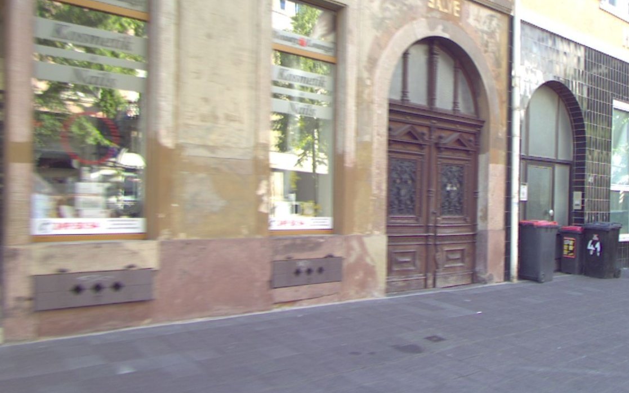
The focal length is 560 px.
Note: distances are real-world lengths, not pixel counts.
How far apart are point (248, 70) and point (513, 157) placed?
5.11m

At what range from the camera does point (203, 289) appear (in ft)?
20.4

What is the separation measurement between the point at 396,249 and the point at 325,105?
228cm

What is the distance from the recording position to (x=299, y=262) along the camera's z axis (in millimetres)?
6880

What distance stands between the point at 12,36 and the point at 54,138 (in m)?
6.01

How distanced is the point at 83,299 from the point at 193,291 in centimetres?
111

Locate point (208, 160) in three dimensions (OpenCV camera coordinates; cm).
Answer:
(-115, -38, 629)

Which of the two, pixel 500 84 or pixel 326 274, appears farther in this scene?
pixel 500 84

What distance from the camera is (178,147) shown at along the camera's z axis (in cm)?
606

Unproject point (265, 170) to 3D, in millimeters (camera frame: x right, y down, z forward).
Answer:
(-639, -340, 7647)

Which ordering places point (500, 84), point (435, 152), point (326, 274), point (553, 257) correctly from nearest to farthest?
point (326, 274), point (435, 152), point (500, 84), point (553, 257)

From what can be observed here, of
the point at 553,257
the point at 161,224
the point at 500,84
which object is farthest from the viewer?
the point at 553,257

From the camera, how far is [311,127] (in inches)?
336

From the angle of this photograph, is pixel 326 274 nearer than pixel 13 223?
No

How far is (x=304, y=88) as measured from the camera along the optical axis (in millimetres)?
8699

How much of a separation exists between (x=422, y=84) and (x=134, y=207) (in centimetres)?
460

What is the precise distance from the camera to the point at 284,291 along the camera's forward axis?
6.80 meters

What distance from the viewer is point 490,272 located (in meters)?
9.10

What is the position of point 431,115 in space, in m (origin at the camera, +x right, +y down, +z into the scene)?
(1.82, -1.20, 8.52)

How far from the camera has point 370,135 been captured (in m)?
7.63

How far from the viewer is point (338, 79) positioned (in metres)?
7.49

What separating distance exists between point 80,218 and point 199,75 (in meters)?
1.86

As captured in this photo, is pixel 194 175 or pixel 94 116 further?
pixel 94 116
